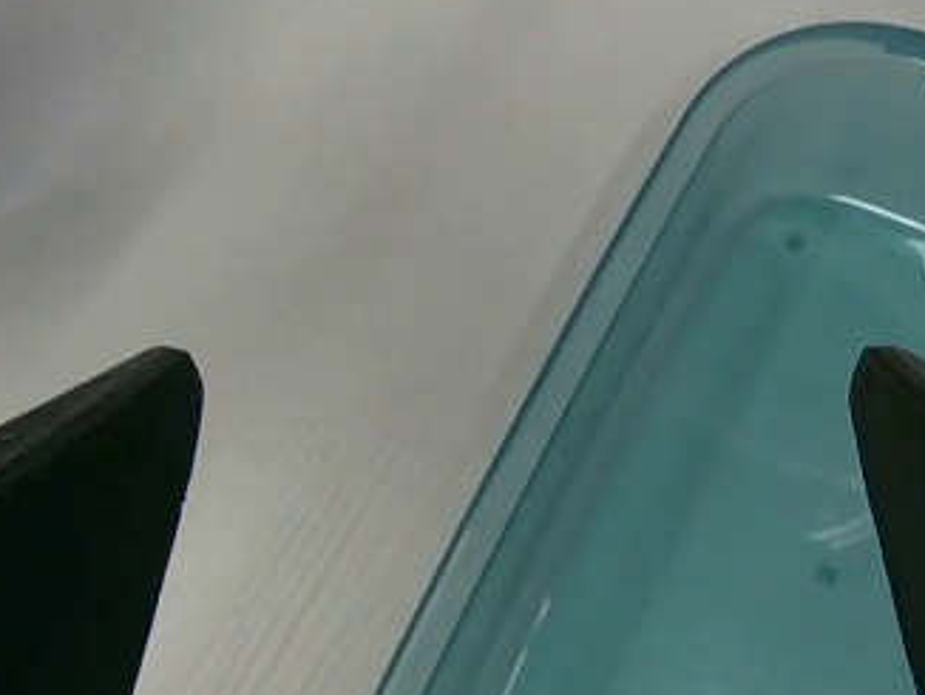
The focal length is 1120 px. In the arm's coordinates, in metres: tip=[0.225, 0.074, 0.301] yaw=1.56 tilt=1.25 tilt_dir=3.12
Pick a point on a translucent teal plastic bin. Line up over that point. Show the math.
Translucent teal plastic bin: at (648, 693)
Going straight down, the gripper lands at: (504, 536)
Error right in the image ≈ 0.055 m
Error up in the image ≈ -0.048 m
Image right, in the arm's axes = (cos(yaw), sin(yaw)) = (cos(1.56), sin(1.56)) = (0.011, 1.000)
Image up, in the arm's axes = (-sin(yaw), cos(yaw)) = (-1.000, 0.011)
Move = error right × image right + error up × image up = 0.055 × (0.011, 1.000) + (-0.048) × (-1.000, 0.011) = (0.049, 0.054) m
Goal = tip + move = (0.225, 0.074) + (0.049, 0.054) = (0.274, 0.128) m
Length of the move = √(0.049² + 0.054²) = 0.073 m
Lined up before the move (within 0.02 m)? 0.073 ≥ 0.02, so no
